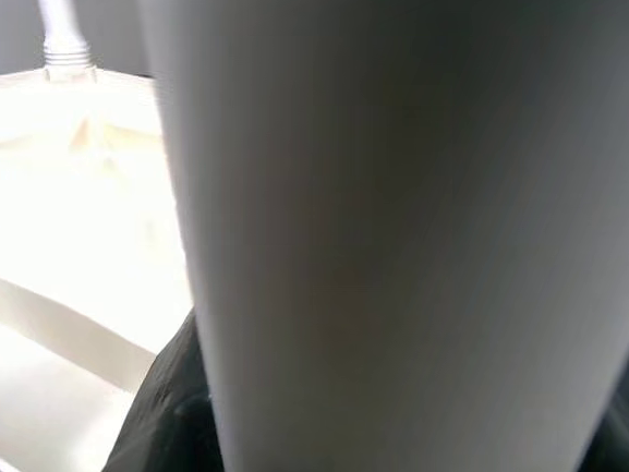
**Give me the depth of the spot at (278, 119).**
roughly 4.6 centimetres

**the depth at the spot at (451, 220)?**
roughly 4.8 centimetres

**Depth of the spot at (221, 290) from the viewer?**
roughly 6.1 centimetres

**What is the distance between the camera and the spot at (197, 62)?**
roughly 4.8 centimetres

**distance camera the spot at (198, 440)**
roughly 6.3 centimetres

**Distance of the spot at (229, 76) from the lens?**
roughly 4.7 centimetres

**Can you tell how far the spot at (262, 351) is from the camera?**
roughly 5.9 centimetres

